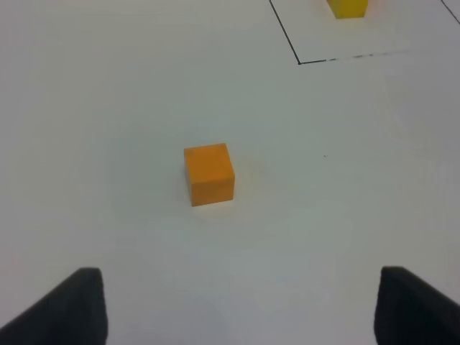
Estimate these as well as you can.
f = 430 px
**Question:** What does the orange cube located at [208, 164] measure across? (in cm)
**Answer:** 4.0 cm

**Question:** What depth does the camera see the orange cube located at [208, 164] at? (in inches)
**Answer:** 15.3 in

